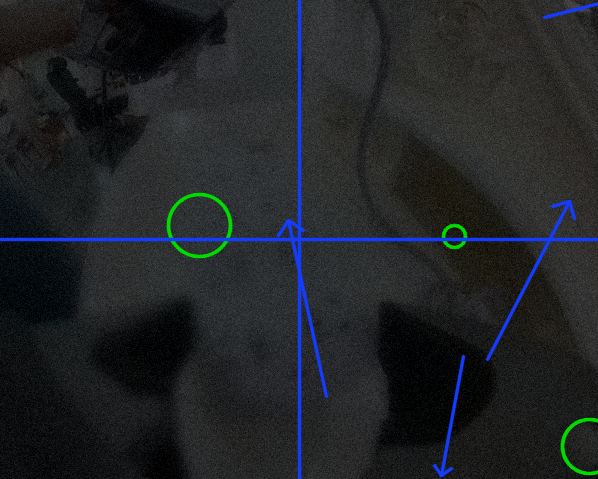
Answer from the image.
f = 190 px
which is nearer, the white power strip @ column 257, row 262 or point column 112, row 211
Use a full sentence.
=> From the camera's viewpoint, the closer of the white power strip @ column 257, row 262 and point column 112, row 211 is the white power strip @ column 257, row 262.
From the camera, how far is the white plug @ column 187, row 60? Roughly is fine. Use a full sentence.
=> The distance from the camera to the white plug @ column 187, row 60 is 13 centimeters.
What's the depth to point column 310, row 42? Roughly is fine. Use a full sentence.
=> In this image, the depth of point column 310, row 42 is roughly 43 centimeters.
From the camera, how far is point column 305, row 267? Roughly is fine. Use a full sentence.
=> Point column 305, row 267 has a depth from the camera of 11 centimeters.
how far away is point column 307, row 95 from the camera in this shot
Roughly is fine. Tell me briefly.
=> Point column 307, row 95 is at a depth of 59 centimeters.
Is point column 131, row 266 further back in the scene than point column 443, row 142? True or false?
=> True
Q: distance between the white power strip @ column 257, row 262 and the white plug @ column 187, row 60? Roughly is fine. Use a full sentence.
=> The white plug @ column 187, row 60 lies at a distance from the white power strip @ column 257, row 262 of about 23 centimeters.
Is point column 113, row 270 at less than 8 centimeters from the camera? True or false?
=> False
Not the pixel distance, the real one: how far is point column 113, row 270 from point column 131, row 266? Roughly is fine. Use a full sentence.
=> Between point column 113, row 270 and point column 131, row 266, the distance is 2 centimeters.
